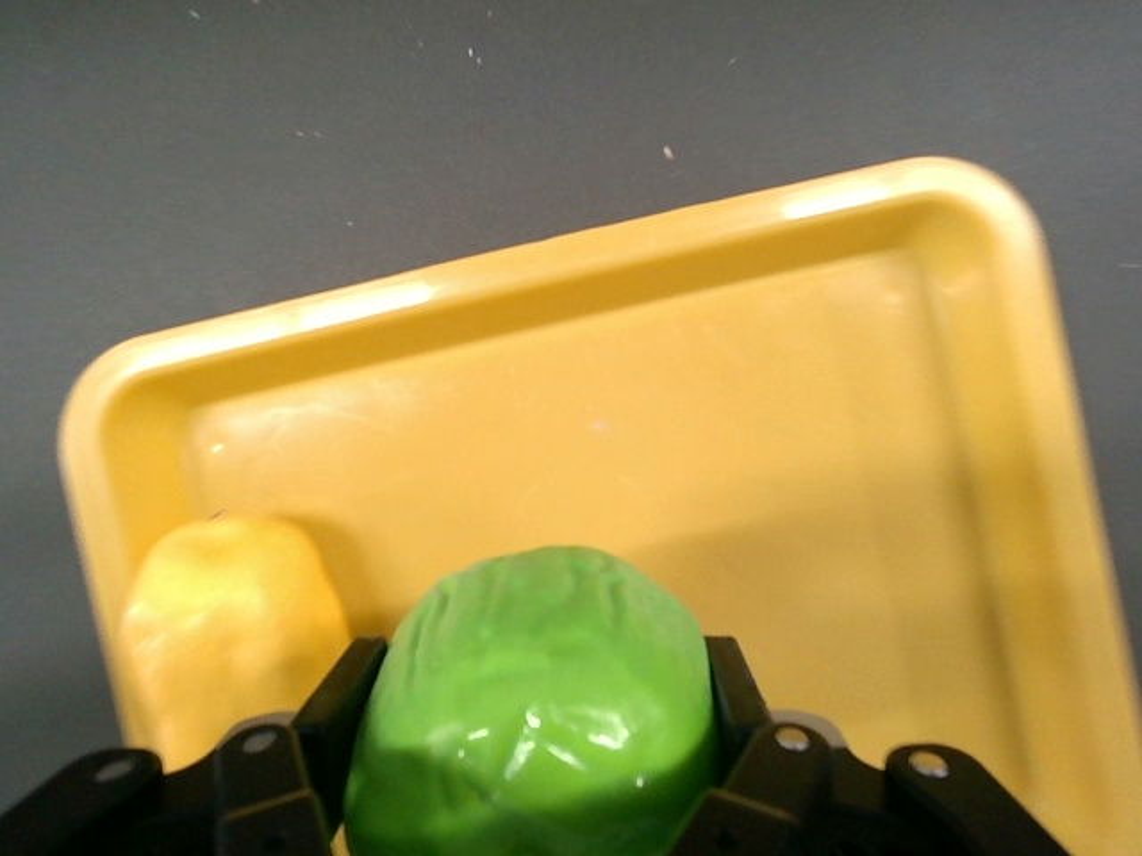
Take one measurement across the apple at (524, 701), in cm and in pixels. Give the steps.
Actual span ≈ 6.5 cm
Edges: (370, 701), (712, 701)
Span in the image = 712 - 370 = 342 px
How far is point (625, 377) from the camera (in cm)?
25.2
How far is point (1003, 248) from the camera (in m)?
0.224
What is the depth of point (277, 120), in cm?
25.5
